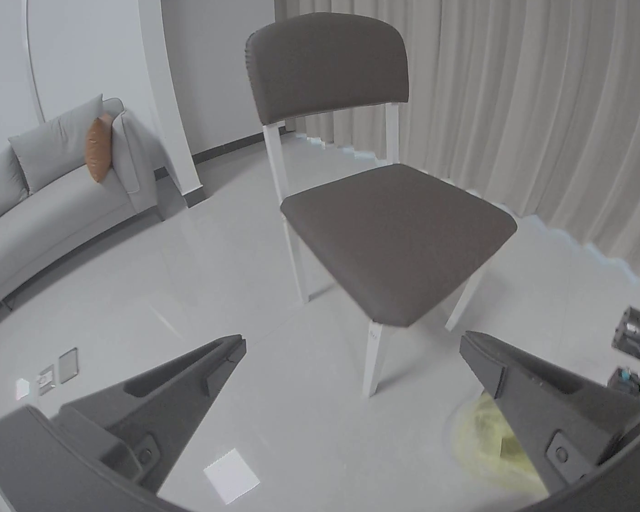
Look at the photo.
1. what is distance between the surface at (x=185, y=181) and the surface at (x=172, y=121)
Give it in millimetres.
about 358 mm
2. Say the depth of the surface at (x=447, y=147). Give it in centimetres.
about 120 cm
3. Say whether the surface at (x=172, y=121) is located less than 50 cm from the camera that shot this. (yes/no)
no
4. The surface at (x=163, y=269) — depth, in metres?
about 1.00 m
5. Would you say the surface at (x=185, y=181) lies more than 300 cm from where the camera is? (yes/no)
no
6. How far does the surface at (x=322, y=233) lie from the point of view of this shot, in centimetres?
about 41 cm
